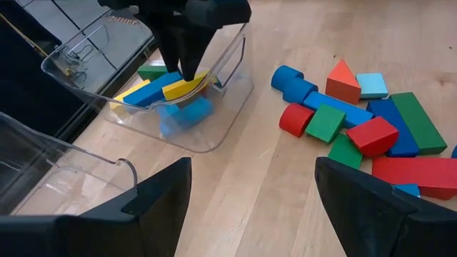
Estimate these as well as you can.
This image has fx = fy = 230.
Operator: Suppose the robot is aiming for the green cube at pixel (345, 153) but is positioned above the green block at pixel (432, 145) by mistake. To fix this, should it move right or left?
(A) right
(B) left
Robot: B
Operator: If I crop a thin strip at a time from the left side, which of the green cube at pixel (345, 153) or the green block at pixel (432, 145) stays in the picture longer?
(A) the green cube
(B) the green block
Robot: B
Operator: Poking the red block at pixel (373, 135) so it moves away from the image's vertical centre line: right or left side?
(A) right
(B) left
Robot: B
Operator: To turn away from the red block at pixel (373, 135), should the wrist camera pan right or left?
(A) right
(B) left
Robot: B
